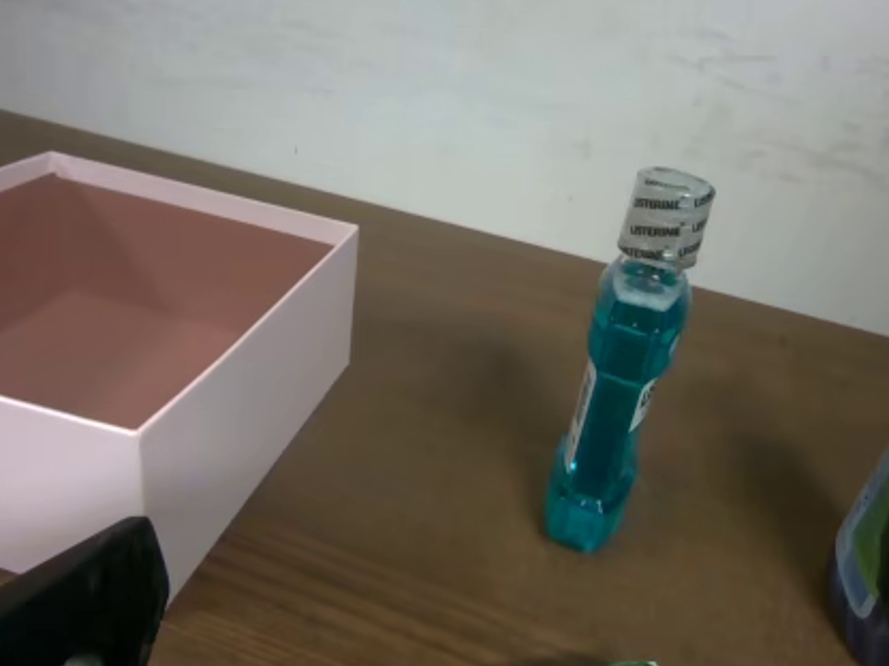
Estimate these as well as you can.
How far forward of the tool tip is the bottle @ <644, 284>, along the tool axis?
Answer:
18 centimeters
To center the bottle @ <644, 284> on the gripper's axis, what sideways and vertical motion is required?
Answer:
6 centimeters right, 4 centimeters down
